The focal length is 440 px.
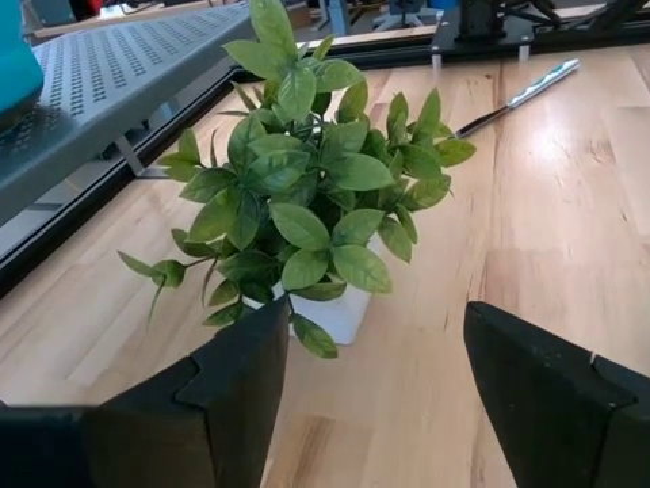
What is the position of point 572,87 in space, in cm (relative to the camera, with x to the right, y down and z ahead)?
(26.0, -16.5, 45.1)

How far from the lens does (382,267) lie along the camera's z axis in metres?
0.17

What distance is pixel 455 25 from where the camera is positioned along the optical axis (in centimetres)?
60.3

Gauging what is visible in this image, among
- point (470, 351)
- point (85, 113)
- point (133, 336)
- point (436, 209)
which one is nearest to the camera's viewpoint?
point (470, 351)

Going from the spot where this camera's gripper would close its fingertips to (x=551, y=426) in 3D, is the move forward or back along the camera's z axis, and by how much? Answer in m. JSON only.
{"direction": "back", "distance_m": 0.039}

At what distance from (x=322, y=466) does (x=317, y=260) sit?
105mm

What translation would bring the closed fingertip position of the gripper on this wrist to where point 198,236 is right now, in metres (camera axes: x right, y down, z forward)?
(-0.059, -0.023, 0.048)

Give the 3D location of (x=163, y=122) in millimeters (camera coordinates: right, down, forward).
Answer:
(-209, -157, 574)

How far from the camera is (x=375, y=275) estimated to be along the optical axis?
0.17 meters

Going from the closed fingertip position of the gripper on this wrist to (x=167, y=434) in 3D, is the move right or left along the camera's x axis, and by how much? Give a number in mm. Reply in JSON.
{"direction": "left", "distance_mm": 31}

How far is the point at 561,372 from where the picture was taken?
6.7 centimetres

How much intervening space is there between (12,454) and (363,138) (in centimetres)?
16.0

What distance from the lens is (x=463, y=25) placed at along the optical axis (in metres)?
0.56

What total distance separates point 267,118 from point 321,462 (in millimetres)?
159

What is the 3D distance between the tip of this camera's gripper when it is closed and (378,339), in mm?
154

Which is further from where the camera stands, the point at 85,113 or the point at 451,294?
the point at 451,294

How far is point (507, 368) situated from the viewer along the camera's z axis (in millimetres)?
84

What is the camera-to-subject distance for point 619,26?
49.5 centimetres

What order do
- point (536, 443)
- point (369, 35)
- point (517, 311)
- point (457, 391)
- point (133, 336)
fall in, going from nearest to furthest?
point (536, 443) < point (457, 391) < point (517, 311) < point (133, 336) < point (369, 35)

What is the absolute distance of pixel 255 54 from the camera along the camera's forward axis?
16.2 centimetres

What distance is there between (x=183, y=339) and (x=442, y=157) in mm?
201

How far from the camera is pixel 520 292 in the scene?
0.26 metres

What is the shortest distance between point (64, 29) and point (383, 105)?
2397 millimetres

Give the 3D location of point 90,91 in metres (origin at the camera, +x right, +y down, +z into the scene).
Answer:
(-0.122, -0.079, 0.231)

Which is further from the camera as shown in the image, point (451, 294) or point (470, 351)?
point (451, 294)

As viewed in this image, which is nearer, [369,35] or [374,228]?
[374,228]
